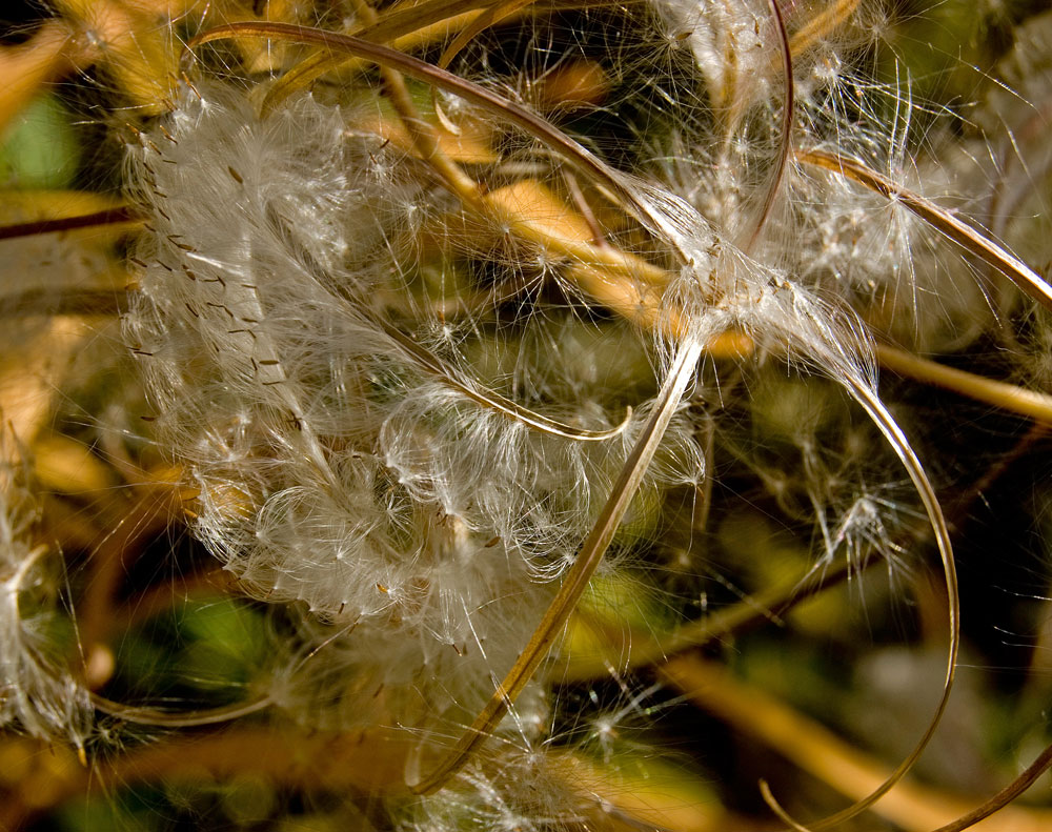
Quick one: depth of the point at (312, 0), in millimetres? 96 millimetres.
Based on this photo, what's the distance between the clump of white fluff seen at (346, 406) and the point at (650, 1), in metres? 0.04 metres.
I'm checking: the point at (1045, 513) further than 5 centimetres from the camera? Yep.
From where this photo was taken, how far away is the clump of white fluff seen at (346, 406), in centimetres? 9 centimetres.
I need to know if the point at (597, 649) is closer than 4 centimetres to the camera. Nope.
